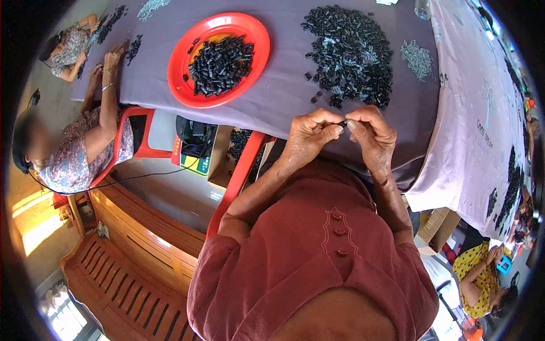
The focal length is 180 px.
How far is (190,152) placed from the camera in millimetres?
820

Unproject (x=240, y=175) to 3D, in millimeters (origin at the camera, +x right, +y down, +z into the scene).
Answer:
(-90, -4, 410)

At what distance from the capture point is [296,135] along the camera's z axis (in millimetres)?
251

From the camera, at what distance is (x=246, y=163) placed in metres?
0.405

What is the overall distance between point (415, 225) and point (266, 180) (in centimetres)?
91.0

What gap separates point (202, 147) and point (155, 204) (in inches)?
24.55

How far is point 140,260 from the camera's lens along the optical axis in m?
0.768

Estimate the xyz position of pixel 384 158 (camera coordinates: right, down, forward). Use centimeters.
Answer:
(16.2, -2.9, 23.1)

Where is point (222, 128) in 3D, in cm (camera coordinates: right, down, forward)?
(-27.8, -23.7, 80.3)

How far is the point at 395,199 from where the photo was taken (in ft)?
0.929

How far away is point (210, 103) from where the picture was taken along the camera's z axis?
0.341 m

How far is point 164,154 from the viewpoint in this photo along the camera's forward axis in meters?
0.838

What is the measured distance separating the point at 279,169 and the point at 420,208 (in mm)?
638

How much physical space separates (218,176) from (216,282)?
76.7 centimetres

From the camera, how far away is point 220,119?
0.369 m

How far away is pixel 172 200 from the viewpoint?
1.046 meters
